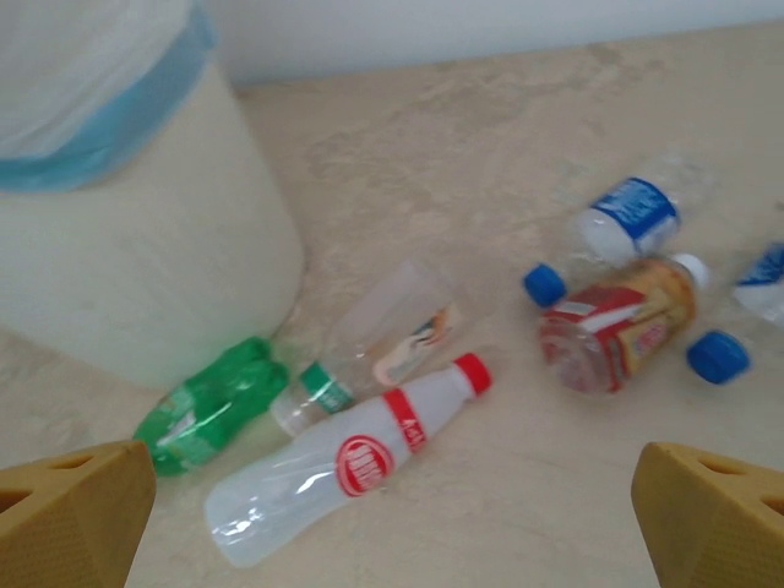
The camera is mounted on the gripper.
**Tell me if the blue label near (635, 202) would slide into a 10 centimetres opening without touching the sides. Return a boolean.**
True

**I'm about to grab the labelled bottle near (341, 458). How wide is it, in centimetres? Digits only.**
5.2

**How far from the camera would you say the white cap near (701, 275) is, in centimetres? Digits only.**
33.9

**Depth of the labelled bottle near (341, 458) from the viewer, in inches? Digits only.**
11.9

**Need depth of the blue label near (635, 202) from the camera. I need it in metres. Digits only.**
0.345

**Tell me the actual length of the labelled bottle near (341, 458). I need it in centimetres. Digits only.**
22.9

